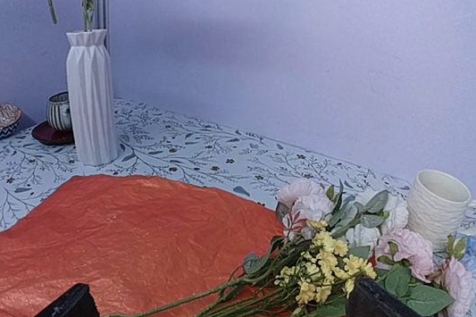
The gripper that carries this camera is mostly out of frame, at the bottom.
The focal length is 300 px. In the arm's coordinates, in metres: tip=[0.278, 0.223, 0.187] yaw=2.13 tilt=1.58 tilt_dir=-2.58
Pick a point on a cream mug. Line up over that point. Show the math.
Cream mug: pixel (440, 201)
Where the gripper would land: below the picture
Offset right in the picture: about 0.286 m
Offset up in the picture: about 0.191 m
Picture right, in the arm's axes = (cos(yaw), sin(yaw)) = (cos(2.13), sin(2.13)) = (-0.531, 0.848)
Picture up, in the arm's axes = (-sin(yaw), cos(yaw)) = (-0.848, -0.531)
Move = offset right * picture right + offset up * picture up = 0.286 * (-0.531, 0.848) + 0.191 * (-0.848, -0.531) = (-0.314, 0.141) m
Target = tip + move = (0.278, 0.223) + (-0.314, 0.141) = (-0.036, 0.364) m
Length of the move = sqrt((-0.314)^2 + 0.141^2) = 0.344 m
Lined up already (within 0.02 m)? 0.344 >= 0.02, so no
